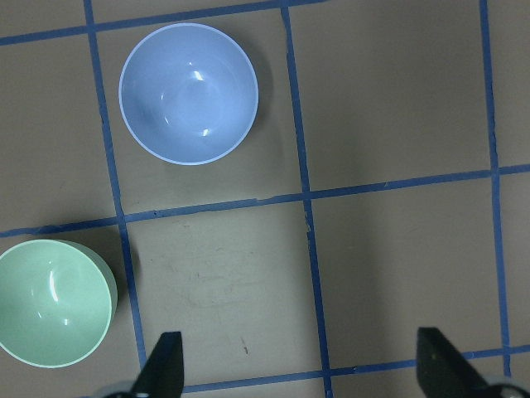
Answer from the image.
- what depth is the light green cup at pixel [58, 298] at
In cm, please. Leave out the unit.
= 50.1
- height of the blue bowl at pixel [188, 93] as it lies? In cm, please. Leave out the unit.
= 6.8
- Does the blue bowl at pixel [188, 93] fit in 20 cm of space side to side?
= yes
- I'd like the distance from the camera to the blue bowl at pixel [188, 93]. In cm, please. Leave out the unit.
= 46.8
